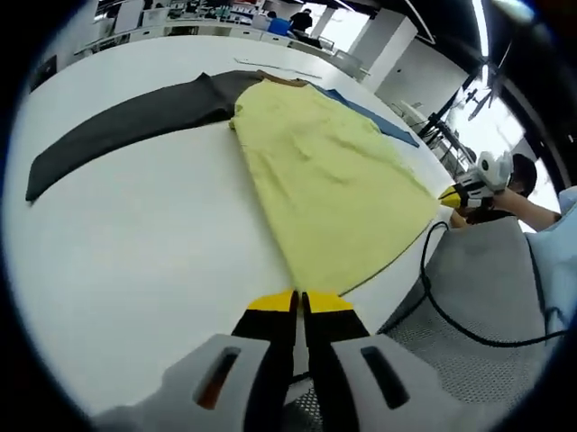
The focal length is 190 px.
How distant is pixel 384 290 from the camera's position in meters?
0.156

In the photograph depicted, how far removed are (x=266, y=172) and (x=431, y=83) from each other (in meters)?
5.346

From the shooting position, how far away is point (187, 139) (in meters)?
0.159

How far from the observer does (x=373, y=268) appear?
0.163m

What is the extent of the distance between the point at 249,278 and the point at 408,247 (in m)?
0.194

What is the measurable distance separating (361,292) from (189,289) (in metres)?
0.132

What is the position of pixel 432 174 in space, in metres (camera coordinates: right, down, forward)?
(0.388, -0.108, 0.440)

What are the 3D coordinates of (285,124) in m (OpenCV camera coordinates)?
(-0.015, -0.113, 0.229)

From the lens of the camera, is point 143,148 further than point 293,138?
No

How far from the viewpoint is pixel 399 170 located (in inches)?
12.31

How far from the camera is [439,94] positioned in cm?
293.7

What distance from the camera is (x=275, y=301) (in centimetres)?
9.5

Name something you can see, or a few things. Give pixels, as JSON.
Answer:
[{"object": "white table", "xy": [135, 261]}]

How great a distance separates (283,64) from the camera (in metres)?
0.468

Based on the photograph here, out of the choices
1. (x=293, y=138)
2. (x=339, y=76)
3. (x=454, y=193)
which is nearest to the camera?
(x=293, y=138)

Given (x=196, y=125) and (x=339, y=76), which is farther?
(x=339, y=76)

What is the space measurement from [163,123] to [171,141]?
1.39 inches

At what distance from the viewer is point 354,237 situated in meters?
0.174
